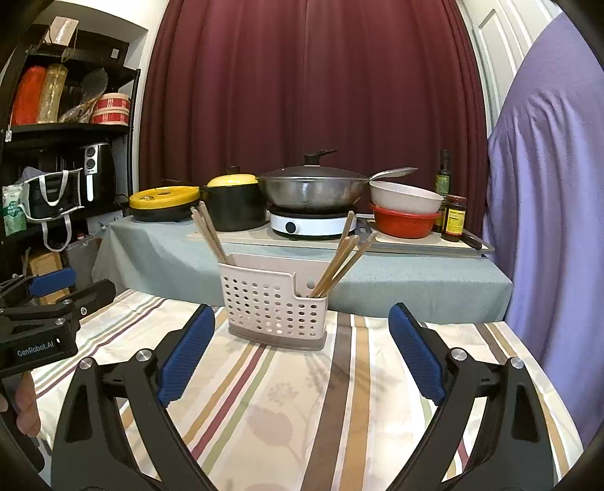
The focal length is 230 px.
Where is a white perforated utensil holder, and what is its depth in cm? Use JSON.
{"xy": [265, 290], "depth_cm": 35.8}
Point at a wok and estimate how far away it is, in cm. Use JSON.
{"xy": [309, 188], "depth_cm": 53.4}
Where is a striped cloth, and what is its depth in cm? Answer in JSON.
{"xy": [265, 418], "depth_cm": 23.5}
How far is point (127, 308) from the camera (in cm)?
44.2
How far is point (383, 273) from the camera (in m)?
0.500
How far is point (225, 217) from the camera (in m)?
0.685
